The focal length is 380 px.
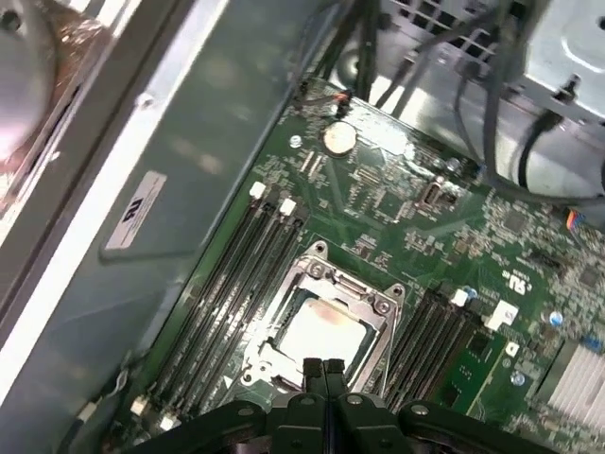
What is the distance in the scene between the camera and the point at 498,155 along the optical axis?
0.25 m

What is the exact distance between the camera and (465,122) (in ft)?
0.82

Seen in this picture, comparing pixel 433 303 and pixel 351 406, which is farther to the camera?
pixel 433 303

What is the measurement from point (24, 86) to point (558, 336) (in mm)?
379

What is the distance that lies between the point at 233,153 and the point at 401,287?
129 millimetres

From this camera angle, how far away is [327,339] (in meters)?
0.23

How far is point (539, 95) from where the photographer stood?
16.2cm

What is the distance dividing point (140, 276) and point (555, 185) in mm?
261

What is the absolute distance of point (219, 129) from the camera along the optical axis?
161mm

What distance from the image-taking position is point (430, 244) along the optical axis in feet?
0.78

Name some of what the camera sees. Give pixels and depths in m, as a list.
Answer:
- cover (375,313): 0.229 m
- cpu (320,331): 0.228 m

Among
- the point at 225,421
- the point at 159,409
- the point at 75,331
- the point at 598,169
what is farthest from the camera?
the point at 598,169

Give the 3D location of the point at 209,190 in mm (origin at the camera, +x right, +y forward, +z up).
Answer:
(-47, 193, 21)

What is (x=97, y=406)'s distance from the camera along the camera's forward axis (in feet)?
0.66

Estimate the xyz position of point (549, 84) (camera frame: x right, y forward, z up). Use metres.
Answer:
(0.105, 0.156, 0.062)

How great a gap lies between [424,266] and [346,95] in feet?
0.38

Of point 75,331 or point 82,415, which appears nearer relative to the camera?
point 75,331

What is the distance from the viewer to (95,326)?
5.80 inches
